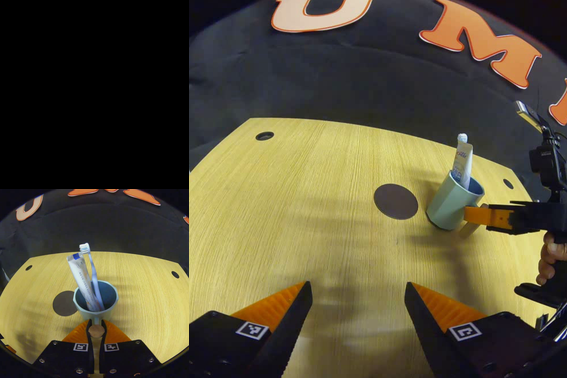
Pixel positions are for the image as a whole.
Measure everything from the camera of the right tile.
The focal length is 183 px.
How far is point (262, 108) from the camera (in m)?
0.418
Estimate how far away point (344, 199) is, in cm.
30.9
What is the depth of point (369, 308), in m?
0.200
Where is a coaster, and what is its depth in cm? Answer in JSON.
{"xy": [396, 201], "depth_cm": 32.7}
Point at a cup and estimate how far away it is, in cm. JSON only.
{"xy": [451, 202], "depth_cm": 26.1}
